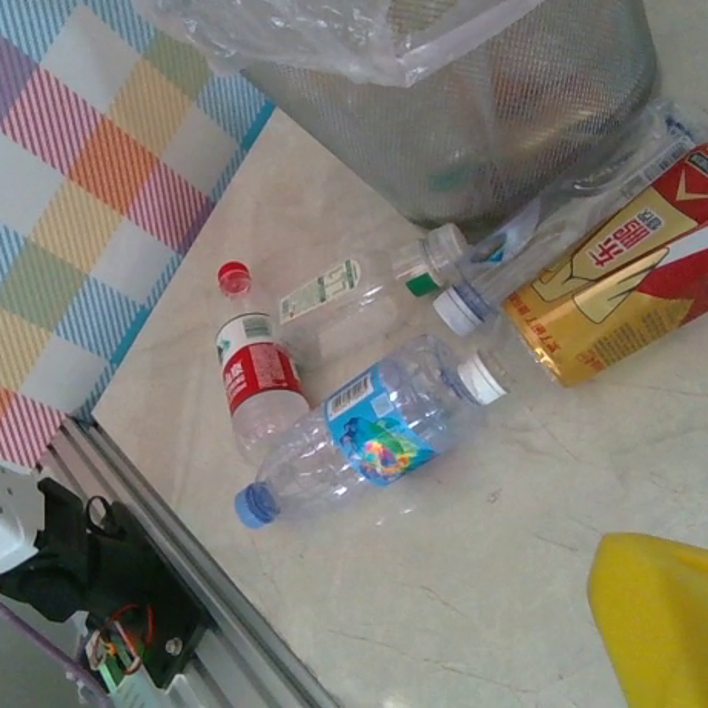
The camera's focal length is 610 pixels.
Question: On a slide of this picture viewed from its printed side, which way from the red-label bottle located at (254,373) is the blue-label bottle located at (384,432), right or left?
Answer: Right.

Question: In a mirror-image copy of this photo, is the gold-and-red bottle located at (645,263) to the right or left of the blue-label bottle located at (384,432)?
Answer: Left.

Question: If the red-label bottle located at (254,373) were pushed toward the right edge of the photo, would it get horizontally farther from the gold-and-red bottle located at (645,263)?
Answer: No.

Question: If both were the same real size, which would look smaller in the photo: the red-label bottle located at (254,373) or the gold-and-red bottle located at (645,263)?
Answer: The red-label bottle.

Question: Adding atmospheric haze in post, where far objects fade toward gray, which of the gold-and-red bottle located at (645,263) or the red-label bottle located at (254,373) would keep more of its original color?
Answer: The gold-and-red bottle.

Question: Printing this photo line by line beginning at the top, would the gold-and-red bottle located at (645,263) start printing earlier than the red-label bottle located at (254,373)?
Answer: Yes.

